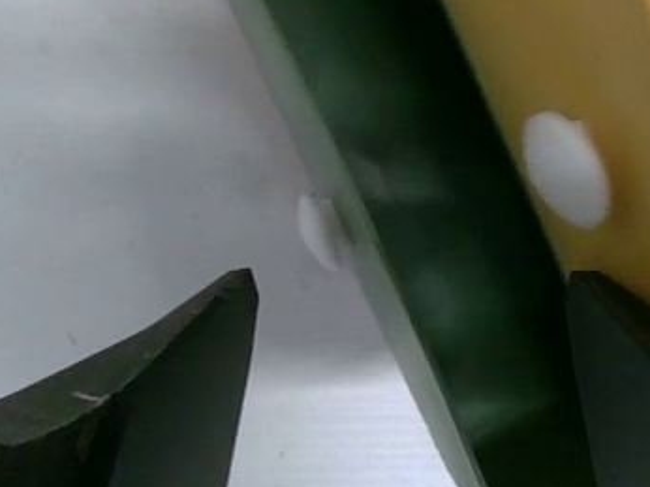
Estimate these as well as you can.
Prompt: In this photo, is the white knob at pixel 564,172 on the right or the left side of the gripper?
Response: right

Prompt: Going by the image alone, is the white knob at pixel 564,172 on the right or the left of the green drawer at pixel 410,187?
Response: right

